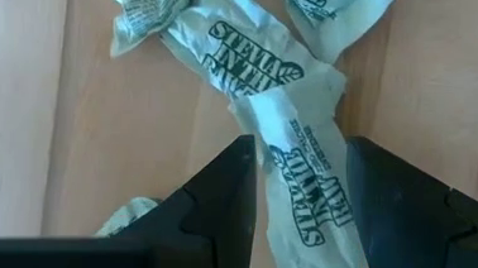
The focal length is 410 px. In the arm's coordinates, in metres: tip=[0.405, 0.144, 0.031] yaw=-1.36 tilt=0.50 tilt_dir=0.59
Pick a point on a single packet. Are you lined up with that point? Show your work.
Single packet: pixel (300, 172)
Spot straight below the gripper: (306, 152)
Error right in the image ≈ -0.002 m
Error up in the image ≈ -0.006 m
Image right, in the arm's axes = (cos(yaw), sin(yaw)) = (cos(-1.36), sin(-1.36)) = (0.209, -0.978)
Image up, in the arm's axes = (-sin(yaw), cos(yaw)) = (0.978, 0.209)
Move = error right · image right + error up · image up = -0.002 · (0.209, -0.978) + (-0.006) · (0.978, 0.209) = (-0.006, 0.001) m
New position = tip + move = (0.405, 0.144) + (-0.006, 0.001) = (0.399, 0.145) m
Distance to move = √((-0.006)² + 0.001²) = 0.006 m
Lined up (within 0.02 m)? 0.006 < 0.02, so yes
